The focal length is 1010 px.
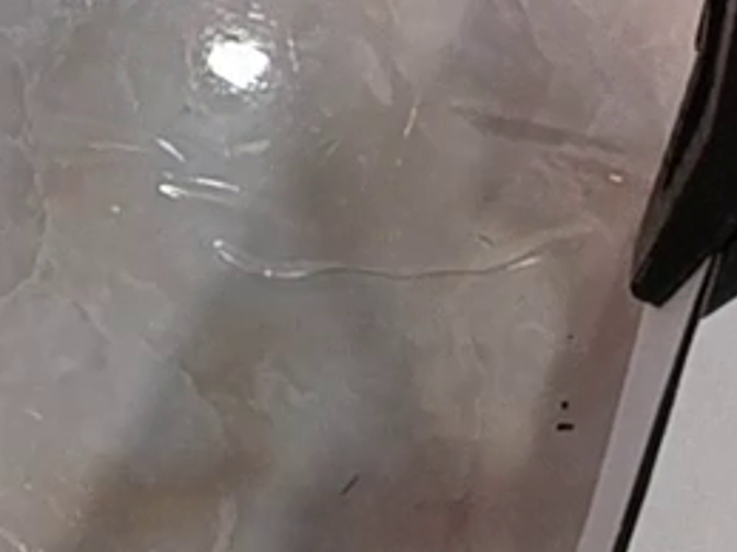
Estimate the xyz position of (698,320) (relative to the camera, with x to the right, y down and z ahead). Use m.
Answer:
(0.045, 0.006, 0.131)

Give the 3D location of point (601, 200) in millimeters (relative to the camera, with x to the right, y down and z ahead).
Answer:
(58, -19, 244)

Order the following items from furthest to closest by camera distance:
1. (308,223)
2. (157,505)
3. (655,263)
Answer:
(308,223)
(157,505)
(655,263)

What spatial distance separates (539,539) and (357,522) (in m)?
0.041

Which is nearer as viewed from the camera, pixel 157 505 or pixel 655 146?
pixel 157 505

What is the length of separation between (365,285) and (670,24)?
0.395ft

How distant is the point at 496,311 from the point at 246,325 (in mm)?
57

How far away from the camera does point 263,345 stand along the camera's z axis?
214mm

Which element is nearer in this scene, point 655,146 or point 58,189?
point 58,189

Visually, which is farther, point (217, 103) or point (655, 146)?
point (655, 146)

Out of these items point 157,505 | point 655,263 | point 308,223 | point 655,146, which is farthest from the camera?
point 655,146

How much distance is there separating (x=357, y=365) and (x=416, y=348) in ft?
0.046

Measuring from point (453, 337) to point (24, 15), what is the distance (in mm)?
126

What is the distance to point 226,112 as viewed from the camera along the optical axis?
22.9cm

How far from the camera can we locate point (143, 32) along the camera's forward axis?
0.231 m

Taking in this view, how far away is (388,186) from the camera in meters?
0.232

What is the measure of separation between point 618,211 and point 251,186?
9.0cm

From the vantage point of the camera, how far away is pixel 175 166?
22.2 cm

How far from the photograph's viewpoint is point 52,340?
20.4cm

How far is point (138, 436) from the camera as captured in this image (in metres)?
0.202

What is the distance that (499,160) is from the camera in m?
0.241

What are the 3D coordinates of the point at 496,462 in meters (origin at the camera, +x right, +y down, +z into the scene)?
(0.028, 0.041, 0.217)

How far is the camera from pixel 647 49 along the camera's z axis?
10.34 inches
